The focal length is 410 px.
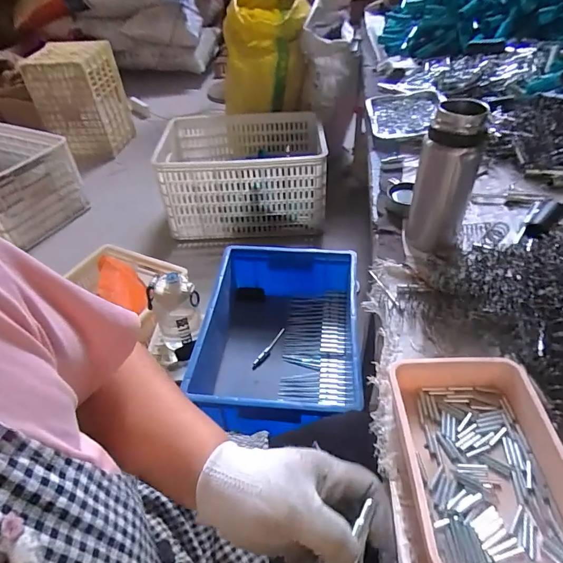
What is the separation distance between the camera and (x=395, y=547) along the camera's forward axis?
1.134 feet

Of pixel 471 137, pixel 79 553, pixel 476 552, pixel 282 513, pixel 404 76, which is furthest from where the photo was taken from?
pixel 404 76

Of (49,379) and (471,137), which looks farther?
(471,137)

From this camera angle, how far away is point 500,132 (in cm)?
85.8

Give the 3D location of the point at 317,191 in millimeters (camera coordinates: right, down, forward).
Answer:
(135, -342, 1550)

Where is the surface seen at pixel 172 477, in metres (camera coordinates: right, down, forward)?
(-0.084, 0.152, 0.318)

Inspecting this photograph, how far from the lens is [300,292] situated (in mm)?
1001

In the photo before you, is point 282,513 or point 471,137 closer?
point 282,513

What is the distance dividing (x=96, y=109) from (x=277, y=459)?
2.347 metres

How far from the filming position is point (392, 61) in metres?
1.269

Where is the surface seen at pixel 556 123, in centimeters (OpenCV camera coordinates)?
(53.9, -30.9, 80.2)

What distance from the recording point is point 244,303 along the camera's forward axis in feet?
3.253

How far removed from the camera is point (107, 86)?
222.7cm

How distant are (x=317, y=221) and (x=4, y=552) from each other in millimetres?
1551

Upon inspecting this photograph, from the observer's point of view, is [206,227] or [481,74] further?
[206,227]

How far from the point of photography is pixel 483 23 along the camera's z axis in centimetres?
118.2

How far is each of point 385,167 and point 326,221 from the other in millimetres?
898

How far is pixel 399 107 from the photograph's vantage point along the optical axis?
1060mm

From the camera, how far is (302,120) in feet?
5.687

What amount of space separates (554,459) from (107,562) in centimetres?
39.1

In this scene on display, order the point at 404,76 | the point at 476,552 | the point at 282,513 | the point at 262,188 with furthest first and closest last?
the point at 262,188, the point at 404,76, the point at 476,552, the point at 282,513

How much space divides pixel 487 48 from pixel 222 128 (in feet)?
3.576

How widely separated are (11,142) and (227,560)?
7.012 ft
